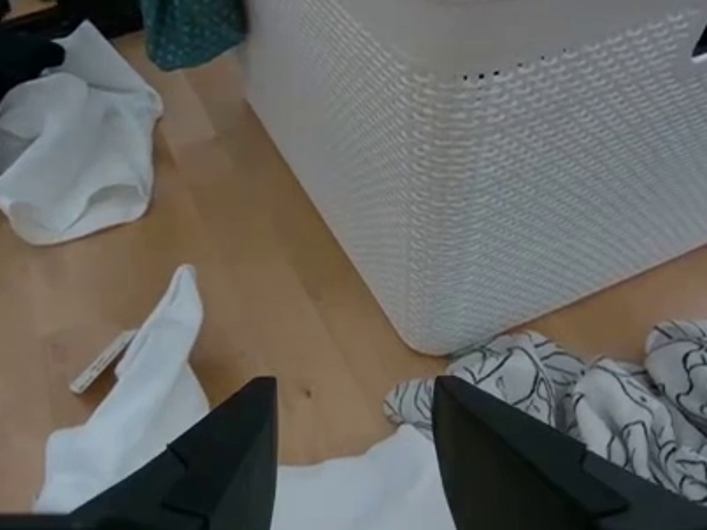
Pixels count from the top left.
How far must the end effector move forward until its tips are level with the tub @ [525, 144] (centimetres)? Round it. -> Close to 12 cm.
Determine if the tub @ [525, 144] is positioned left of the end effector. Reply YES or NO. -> NO
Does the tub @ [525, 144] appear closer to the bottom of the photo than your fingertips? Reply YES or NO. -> NO.
